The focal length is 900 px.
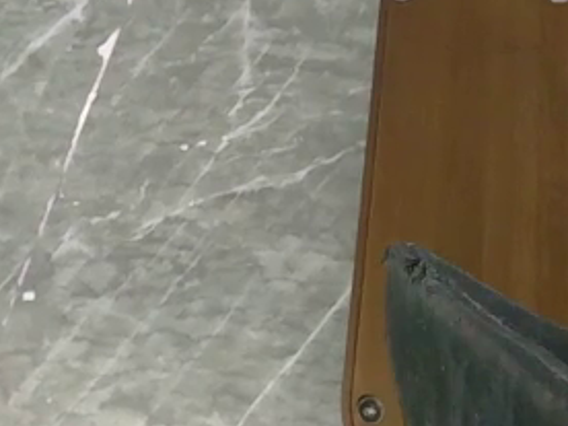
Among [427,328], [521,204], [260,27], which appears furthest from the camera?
[260,27]

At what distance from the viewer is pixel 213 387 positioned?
0.457 meters

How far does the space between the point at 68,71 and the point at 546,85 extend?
10.92 inches

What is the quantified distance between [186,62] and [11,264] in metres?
0.158

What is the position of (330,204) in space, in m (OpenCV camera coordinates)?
(0.023, -0.005, 0.483)

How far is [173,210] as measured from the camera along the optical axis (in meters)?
0.497

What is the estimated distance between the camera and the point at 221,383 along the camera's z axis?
457 mm

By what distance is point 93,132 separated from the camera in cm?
52.5

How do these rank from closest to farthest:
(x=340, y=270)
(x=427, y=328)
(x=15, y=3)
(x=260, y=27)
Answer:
(x=427, y=328)
(x=340, y=270)
(x=260, y=27)
(x=15, y=3)

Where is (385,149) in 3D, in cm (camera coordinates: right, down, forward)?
(4.9, -3.3, 46.0)

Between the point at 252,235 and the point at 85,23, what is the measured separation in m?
0.188

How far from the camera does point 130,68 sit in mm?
538

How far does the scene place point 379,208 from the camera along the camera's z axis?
0.449m

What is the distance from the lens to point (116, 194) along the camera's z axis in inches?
19.95

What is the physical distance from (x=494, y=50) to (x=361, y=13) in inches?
3.49

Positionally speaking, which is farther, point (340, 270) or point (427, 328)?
point (340, 270)

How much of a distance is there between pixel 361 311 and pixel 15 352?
7.55 inches

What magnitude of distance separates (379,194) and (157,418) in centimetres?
15.8

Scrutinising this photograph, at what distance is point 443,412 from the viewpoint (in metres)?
0.124

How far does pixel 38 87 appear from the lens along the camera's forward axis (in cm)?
54.6

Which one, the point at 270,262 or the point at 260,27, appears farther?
the point at 260,27

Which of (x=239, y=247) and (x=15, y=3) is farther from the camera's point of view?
(x=15, y=3)

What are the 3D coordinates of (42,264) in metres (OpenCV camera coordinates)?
(-0.138, 0.030, 0.499)
